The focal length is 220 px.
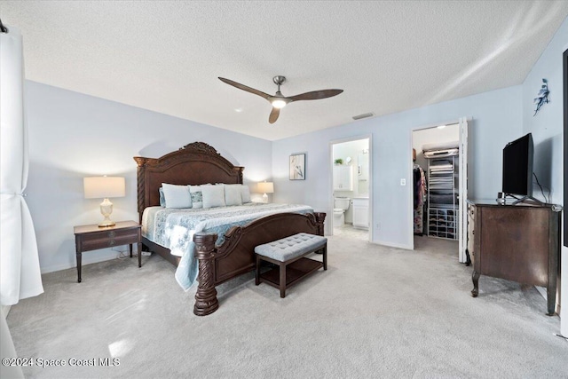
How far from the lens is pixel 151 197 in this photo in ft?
11.9

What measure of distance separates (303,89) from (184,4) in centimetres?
161

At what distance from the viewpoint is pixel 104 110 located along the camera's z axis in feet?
10.6

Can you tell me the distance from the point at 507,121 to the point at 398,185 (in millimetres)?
1611

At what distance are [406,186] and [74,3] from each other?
4452 mm

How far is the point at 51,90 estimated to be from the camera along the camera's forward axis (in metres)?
2.84

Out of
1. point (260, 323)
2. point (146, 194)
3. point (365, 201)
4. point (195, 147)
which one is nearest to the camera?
point (260, 323)

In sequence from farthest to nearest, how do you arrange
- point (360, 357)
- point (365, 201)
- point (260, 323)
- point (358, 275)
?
1. point (365, 201)
2. point (358, 275)
3. point (260, 323)
4. point (360, 357)

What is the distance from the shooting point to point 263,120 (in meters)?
4.19

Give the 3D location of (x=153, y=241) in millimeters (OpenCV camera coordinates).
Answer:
(-1801, 725, 2988)

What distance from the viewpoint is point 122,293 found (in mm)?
2256

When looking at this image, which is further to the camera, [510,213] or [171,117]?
[171,117]

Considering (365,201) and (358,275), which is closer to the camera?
(358,275)

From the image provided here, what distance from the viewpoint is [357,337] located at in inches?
62.0

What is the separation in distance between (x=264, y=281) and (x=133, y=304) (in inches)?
49.1

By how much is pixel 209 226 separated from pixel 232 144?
323cm

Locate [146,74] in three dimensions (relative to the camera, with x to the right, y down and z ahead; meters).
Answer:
(-1.60, -1.35, 2.52)

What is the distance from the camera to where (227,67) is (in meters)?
2.38

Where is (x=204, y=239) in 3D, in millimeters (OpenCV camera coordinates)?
(-709, 444, 1926)

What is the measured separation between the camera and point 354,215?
18.6 ft

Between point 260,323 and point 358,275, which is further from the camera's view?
point 358,275

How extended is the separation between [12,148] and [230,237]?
60.3 inches

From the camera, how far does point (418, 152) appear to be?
5.10m
